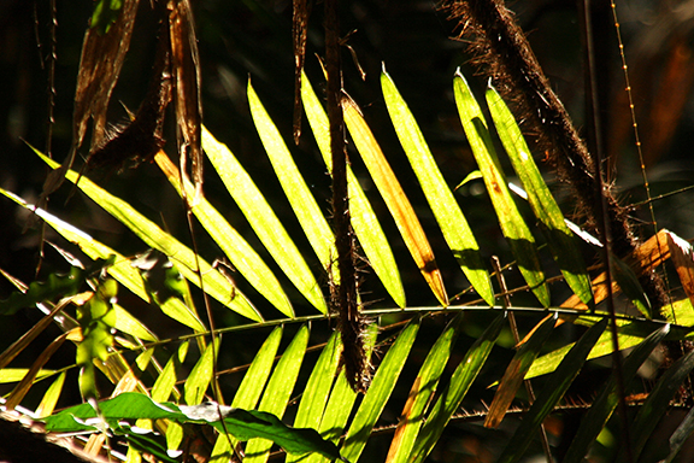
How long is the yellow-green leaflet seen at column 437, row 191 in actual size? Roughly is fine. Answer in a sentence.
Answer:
It comes to about 9 in.
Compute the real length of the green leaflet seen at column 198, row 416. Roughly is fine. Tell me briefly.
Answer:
around 8 in
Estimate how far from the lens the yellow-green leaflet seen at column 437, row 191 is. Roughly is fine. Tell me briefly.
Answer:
34 in or so.
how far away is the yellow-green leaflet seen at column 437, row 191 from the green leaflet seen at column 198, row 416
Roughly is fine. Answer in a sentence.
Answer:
That's roughly 12 in.
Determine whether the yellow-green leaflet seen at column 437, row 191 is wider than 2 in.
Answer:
no
